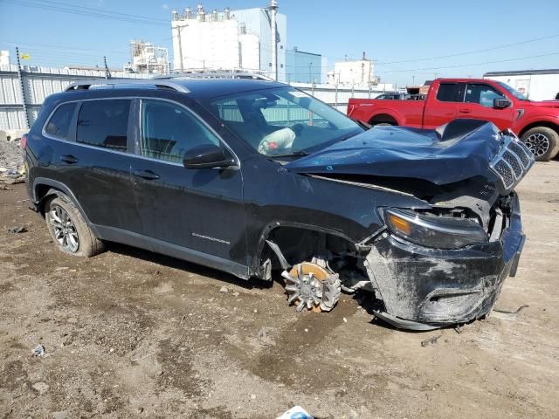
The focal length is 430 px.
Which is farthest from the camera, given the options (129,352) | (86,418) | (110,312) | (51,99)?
(51,99)

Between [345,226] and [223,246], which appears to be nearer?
[345,226]

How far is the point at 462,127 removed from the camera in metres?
3.84

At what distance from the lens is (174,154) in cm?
367

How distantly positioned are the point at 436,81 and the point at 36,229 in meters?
9.39

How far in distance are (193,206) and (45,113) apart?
8.30 ft

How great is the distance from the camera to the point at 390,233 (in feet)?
8.95

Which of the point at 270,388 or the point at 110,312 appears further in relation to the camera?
the point at 110,312

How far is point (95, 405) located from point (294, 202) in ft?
5.89

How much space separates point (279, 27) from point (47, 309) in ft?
194

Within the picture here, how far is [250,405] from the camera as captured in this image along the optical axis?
2549mm

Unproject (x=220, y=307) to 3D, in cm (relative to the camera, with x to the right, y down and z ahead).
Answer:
(-51, 84, 371)

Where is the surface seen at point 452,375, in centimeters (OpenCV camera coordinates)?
(109, 104, 271)

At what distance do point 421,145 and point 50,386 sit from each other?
3.18m

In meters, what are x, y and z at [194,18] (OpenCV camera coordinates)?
(-11.56, -25.92, 58.62)

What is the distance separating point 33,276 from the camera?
4570mm

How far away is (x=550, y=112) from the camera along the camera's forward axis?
32.3 feet

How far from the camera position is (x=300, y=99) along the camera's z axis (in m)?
4.50

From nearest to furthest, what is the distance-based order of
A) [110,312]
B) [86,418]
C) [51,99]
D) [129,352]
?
[86,418] → [129,352] → [110,312] → [51,99]

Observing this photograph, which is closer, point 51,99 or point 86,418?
point 86,418

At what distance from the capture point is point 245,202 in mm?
3268

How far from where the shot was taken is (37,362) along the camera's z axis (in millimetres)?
3055

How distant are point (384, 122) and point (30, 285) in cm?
953
